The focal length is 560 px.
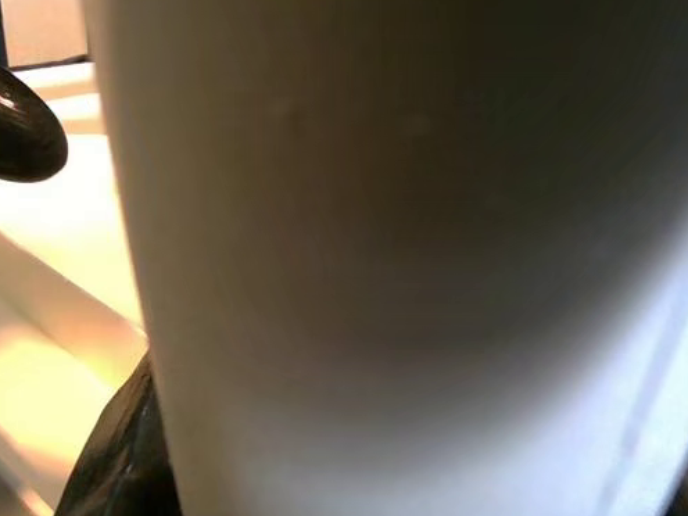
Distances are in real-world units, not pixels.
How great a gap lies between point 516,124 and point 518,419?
1.13 inches

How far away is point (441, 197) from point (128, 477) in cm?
4.6

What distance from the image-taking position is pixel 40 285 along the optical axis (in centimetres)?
20.0

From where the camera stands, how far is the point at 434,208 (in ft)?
0.15

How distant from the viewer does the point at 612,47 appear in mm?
41

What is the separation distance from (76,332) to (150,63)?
0.558ft

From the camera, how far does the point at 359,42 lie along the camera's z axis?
40 mm

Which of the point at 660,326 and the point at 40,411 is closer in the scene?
the point at 660,326

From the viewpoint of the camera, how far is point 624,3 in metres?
0.04

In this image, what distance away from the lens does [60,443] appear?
156 mm

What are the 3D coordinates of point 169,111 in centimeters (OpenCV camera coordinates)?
(-1.5, -1.2, 4.6)

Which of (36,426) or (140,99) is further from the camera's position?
(36,426)

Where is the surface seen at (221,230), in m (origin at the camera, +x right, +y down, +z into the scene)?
(-0.011, -0.002, 0.049)

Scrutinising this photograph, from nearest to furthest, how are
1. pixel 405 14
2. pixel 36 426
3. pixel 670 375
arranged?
pixel 405 14
pixel 670 375
pixel 36 426

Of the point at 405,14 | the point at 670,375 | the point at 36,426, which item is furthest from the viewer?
the point at 36,426

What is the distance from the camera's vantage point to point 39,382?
0.17m

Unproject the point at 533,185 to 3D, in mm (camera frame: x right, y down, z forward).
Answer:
(15, -6, 44)

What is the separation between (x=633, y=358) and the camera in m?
0.06

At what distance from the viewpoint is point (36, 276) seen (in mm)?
201

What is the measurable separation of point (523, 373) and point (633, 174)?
0.02m

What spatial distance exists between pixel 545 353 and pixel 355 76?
0.03 metres

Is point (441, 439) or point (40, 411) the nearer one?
point (441, 439)
